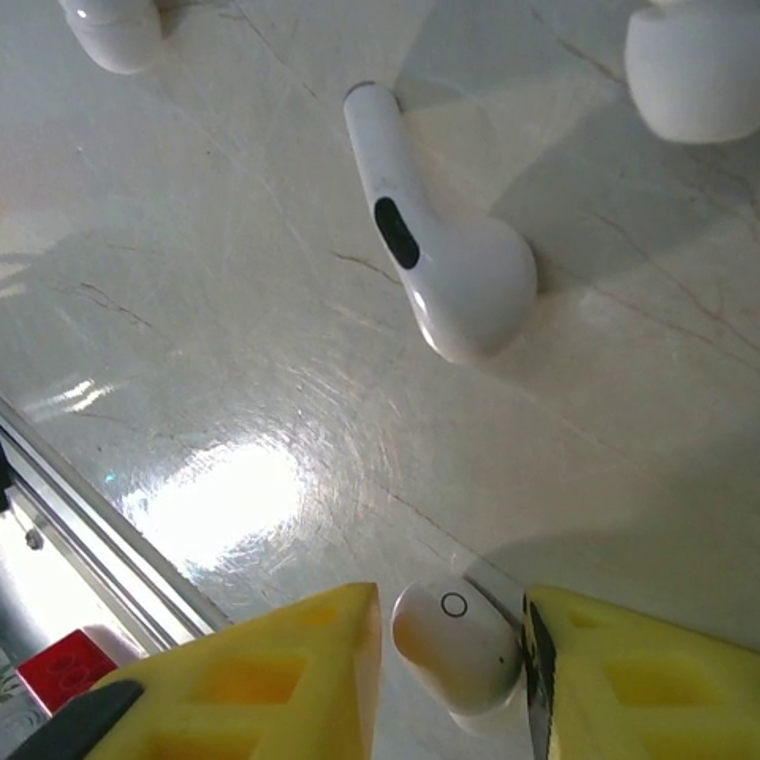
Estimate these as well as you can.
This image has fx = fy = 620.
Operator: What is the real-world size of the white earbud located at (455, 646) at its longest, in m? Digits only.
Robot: 0.022
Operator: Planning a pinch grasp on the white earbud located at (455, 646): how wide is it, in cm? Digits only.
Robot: 1.5
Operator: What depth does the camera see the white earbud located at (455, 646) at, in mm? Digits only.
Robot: 89
